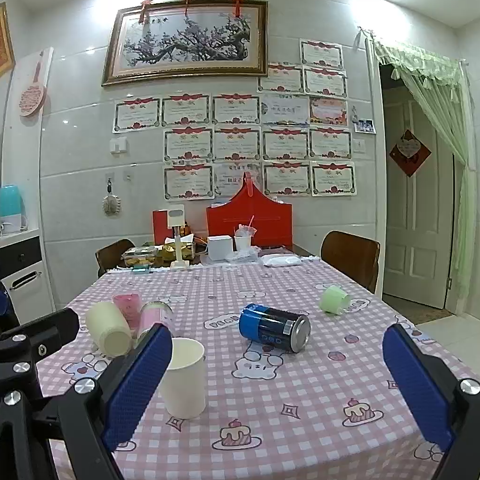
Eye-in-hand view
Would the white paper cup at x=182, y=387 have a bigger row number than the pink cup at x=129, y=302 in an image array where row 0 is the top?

yes

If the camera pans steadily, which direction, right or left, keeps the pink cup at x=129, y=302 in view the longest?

left

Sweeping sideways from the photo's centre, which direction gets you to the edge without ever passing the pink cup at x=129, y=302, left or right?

right

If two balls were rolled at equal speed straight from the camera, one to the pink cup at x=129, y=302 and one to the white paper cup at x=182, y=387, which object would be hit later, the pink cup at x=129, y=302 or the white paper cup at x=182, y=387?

the pink cup

